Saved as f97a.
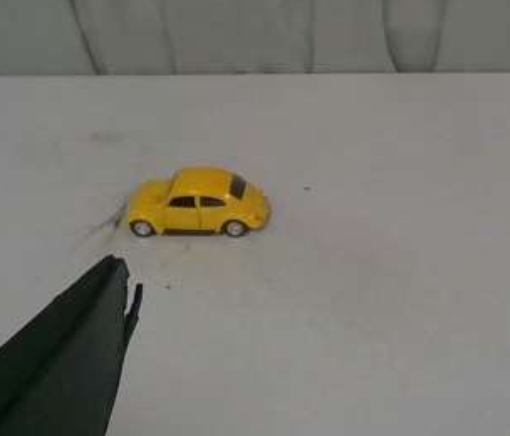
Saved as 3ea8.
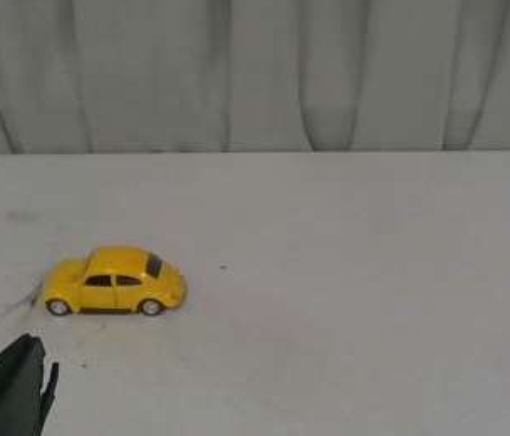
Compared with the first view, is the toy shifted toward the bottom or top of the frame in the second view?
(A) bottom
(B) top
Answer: (A)
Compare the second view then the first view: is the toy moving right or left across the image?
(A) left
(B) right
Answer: (B)
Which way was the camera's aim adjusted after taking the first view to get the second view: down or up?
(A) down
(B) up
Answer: (B)
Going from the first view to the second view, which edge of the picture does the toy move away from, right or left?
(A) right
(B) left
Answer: (A)
